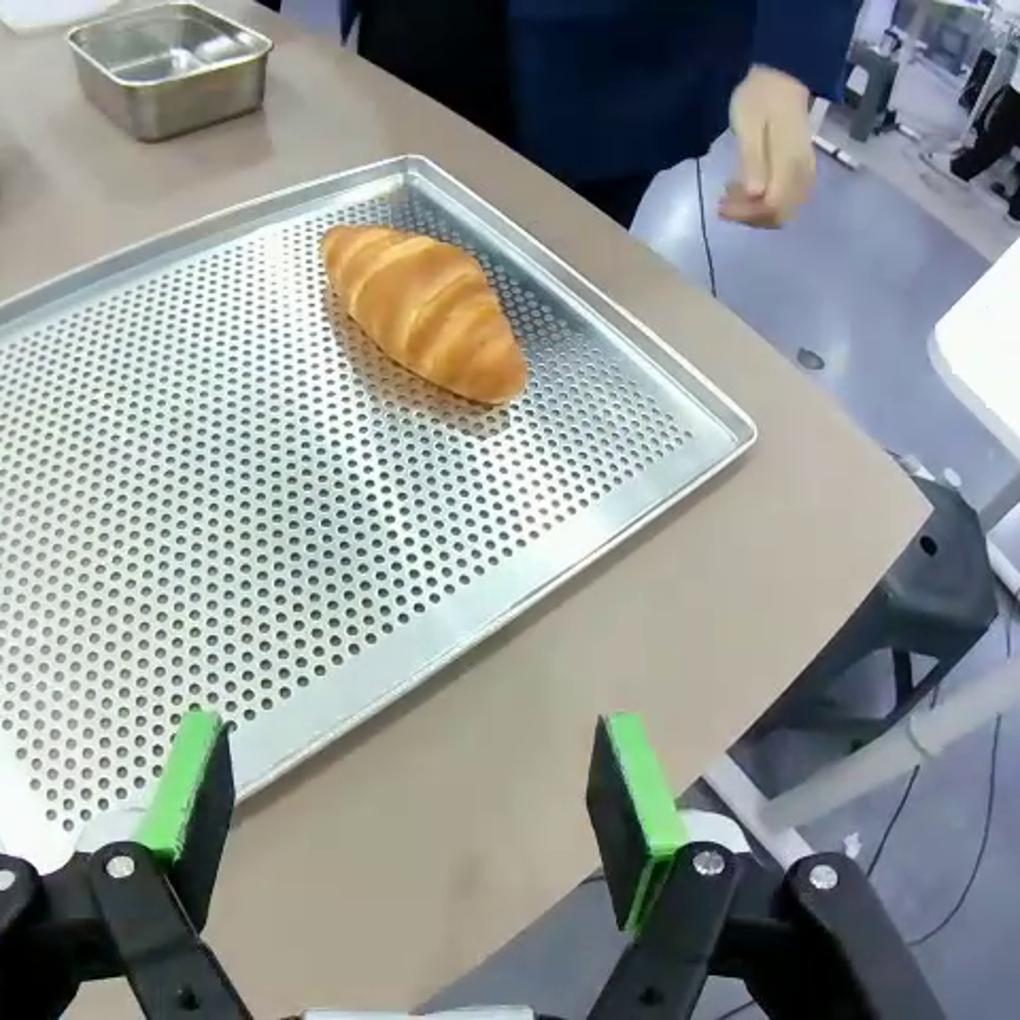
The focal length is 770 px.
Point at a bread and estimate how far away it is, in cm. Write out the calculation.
Pixel: (419, 296)
Edge pixels: (384, 352), (475, 260)
Size in pixels = √((475 − 384)² + (352 − 260)²) = 129 px
Real size ≈ 6.6 cm
Distance = focal length × real size / size in pixels = 770 × 6.6 / 129 = 39.4 cm
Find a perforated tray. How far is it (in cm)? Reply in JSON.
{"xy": [156, 494], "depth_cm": 33.4}
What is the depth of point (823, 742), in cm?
119.5
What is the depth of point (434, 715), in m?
0.291
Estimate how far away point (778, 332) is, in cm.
185.4
